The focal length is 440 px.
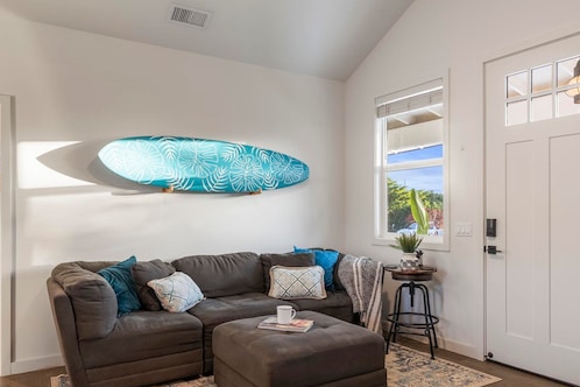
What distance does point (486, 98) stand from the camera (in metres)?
3.63

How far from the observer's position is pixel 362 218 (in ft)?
16.1

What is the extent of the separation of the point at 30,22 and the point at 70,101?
642 mm

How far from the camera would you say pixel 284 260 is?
13.8 ft

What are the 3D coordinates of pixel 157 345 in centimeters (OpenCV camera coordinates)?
(-90, 104, 302)

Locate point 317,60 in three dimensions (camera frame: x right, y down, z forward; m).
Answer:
(0.29, -1.41, 4.78)

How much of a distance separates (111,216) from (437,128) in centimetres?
303

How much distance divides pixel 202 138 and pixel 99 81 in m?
0.98

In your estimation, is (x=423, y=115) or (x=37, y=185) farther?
(x=423, y=115)

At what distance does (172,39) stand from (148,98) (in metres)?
0.57

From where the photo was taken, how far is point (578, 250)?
3.00 metres

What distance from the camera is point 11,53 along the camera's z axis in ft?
11.4

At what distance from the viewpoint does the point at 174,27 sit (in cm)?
393

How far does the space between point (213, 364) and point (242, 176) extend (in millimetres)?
1885

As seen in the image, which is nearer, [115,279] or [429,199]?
[115,279]

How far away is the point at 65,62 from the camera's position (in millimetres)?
3671

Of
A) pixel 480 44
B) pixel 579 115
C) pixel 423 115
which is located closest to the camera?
pixel 579 115

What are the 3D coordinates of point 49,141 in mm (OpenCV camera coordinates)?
(-1900, -407, 3580)

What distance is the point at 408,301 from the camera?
4286 mm

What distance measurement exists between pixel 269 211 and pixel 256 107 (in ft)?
3.53

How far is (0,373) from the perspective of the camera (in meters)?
3.29

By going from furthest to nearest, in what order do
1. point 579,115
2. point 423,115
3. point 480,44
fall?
point 423,115 > point 480,44 > point 579,115

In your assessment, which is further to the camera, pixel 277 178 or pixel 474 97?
pixel 277 178
